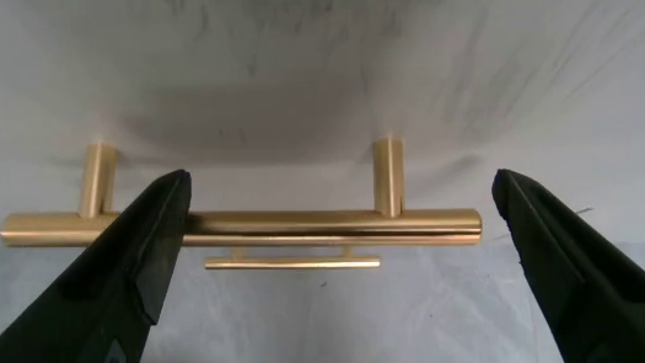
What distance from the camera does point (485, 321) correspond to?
481 mm

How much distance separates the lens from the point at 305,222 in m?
0.14

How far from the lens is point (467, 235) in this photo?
0.15 meters

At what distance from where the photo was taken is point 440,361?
0.47 meters

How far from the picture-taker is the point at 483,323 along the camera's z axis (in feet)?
1.58

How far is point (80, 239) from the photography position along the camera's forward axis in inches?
5.46

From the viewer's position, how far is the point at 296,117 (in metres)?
0.15
